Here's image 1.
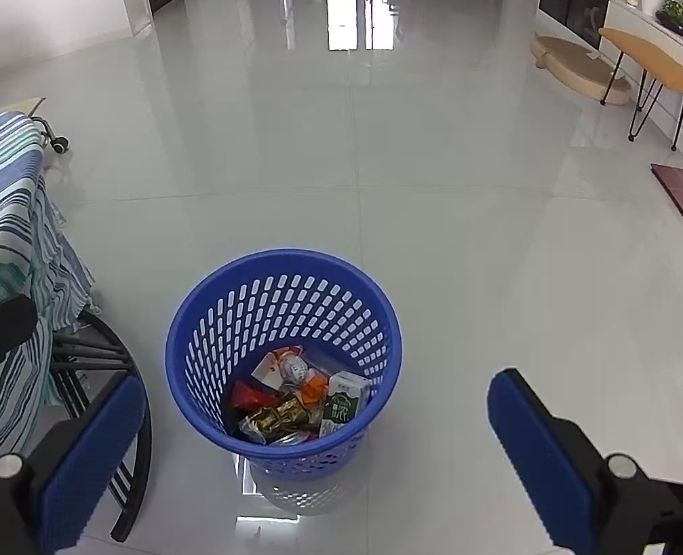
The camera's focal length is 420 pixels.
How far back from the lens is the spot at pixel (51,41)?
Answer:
191.0 cm from the camera.
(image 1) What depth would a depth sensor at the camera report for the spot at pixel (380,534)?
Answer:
Approximately 51.3 cm.
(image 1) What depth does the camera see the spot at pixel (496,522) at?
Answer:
It's 51.3 cm away.
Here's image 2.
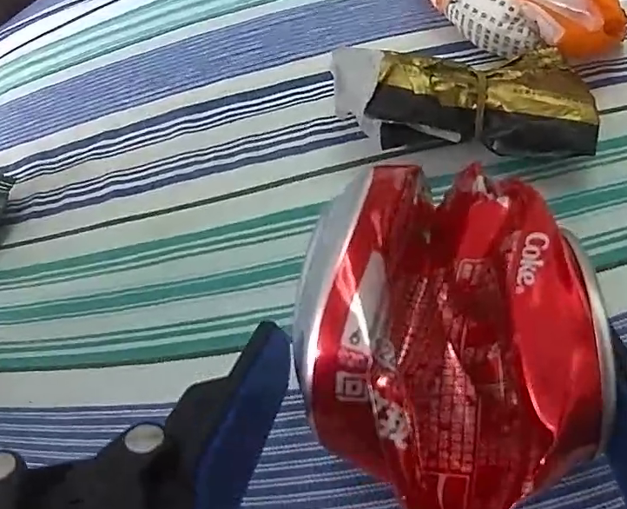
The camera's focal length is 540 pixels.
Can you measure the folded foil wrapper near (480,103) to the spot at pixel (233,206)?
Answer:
The distance is about 9.3 cm.
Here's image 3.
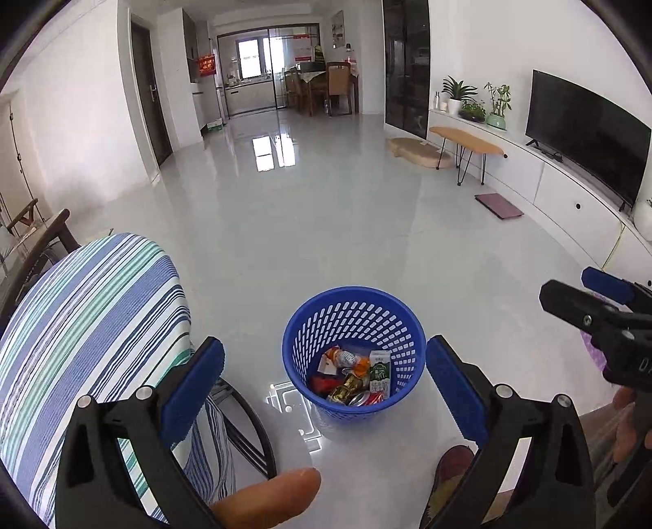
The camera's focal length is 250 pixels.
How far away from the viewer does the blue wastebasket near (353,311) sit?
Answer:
It's roughly 53.6 cm from the lens.
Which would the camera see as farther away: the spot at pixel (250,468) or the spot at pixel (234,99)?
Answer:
The spot at pixel (234,99).
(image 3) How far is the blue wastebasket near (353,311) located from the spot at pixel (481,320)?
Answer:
Approximately 49.3 cm.
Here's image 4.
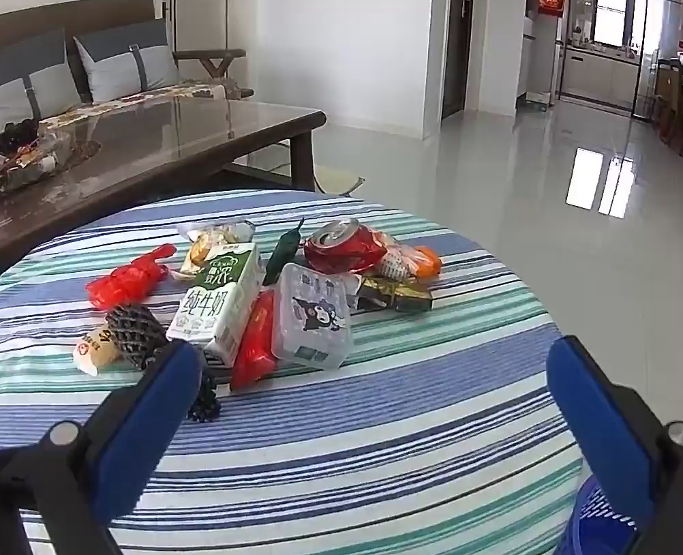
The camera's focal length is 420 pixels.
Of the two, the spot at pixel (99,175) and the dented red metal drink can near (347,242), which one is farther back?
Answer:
The spot at pixel (99,175), it's more distant.
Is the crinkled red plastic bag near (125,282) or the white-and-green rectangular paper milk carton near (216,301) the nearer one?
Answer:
The white-and-green rectangular paper milk carton, it seems.
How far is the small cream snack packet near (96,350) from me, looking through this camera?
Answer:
About 30.8 cm.
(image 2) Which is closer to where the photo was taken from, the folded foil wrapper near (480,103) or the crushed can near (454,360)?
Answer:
The closer one is the crushed can.
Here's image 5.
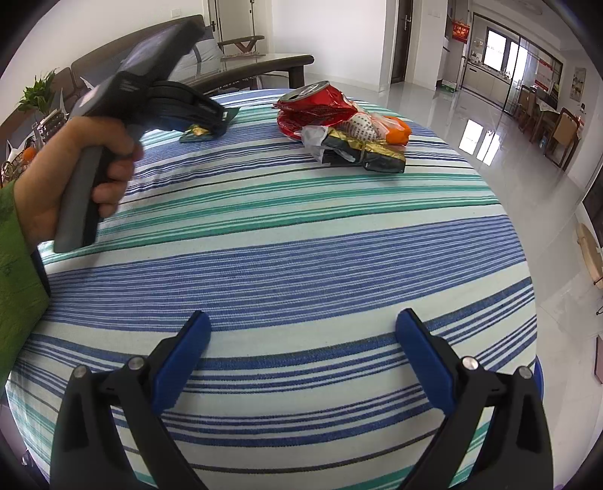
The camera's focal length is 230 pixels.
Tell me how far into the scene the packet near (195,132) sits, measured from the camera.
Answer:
The packet near (195,132) sits about 24.1 cm away.
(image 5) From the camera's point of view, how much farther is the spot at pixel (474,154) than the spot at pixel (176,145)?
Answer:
Close to 96.5 cm.
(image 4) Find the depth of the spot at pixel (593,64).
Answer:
417.6 cm, roughly.
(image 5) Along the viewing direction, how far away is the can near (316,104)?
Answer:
Roughly 17.7 cm from the viewpoint.
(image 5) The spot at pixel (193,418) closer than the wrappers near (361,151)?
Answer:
yes
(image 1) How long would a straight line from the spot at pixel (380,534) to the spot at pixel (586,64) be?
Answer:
Looks like 194.8 cm.
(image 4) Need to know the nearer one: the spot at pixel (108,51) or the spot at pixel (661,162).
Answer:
It's the spot at pixel (108,51).
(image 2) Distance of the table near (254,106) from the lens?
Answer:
I'd say 22.0 cm.
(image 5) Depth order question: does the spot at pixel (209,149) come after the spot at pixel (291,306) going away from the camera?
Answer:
yes
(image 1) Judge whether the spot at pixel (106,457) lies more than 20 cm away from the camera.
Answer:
no
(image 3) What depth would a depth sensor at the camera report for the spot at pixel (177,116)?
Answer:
It's about 250.7 cm away.
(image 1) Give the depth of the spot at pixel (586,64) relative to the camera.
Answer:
Roughly 147.3 cm.
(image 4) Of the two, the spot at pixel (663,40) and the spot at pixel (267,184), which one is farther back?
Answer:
I think the spot at pixel (663,40).
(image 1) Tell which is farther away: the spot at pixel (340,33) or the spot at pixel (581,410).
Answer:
It's the spot at pixel (340,33).
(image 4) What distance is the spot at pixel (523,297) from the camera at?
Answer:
Somewhere near 41.9 cm.
